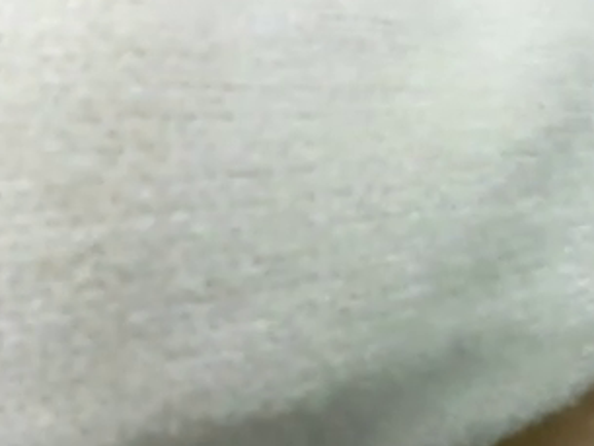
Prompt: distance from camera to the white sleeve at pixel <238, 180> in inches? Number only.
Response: 3.0

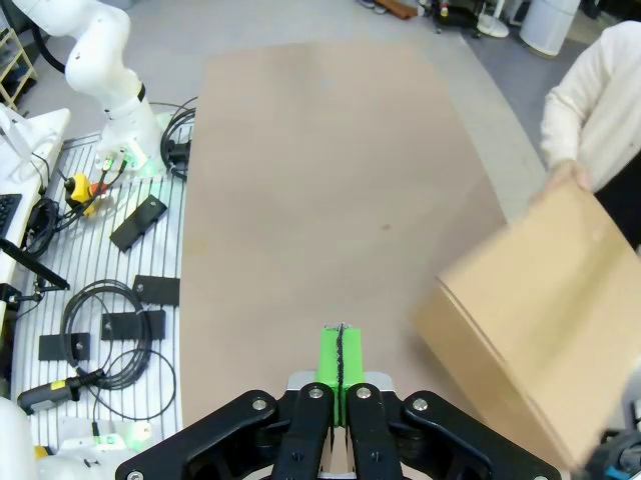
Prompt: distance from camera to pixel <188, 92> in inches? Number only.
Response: 80.1

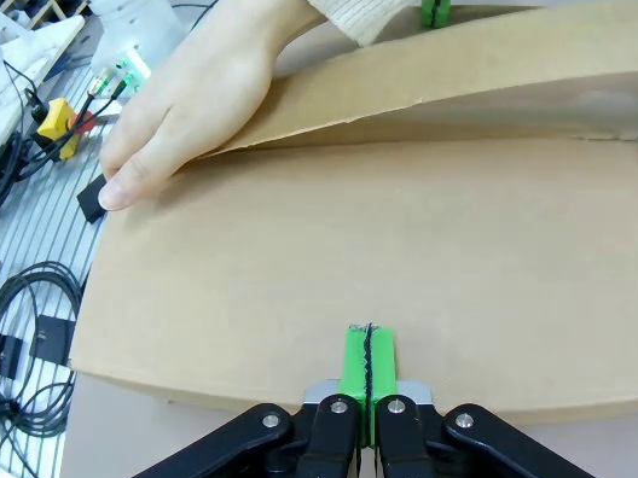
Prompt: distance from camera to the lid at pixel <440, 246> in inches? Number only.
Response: 6.7

